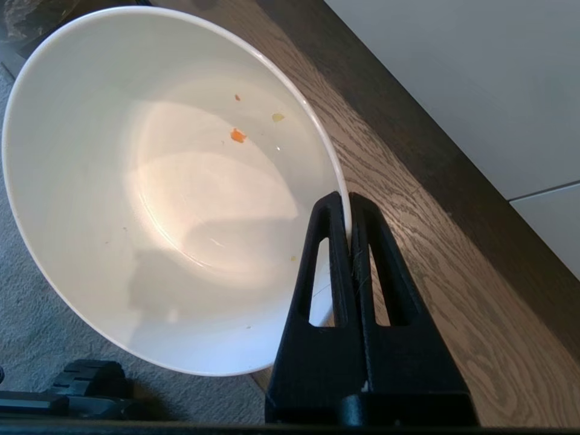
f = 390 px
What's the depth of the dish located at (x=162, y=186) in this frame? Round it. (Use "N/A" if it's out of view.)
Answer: approx. 19 cm
